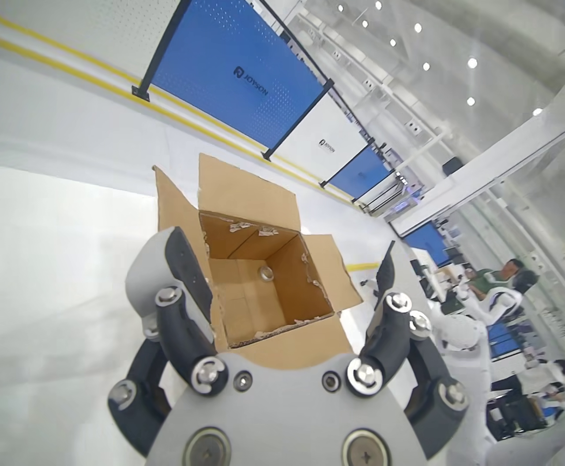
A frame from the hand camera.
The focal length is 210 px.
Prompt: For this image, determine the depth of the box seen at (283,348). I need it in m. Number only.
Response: 0.32

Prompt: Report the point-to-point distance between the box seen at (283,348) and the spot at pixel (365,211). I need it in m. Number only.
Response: 5.25

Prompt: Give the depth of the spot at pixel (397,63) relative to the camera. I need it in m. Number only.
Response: 5.24

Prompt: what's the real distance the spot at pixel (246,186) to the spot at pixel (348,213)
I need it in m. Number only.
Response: 3.85

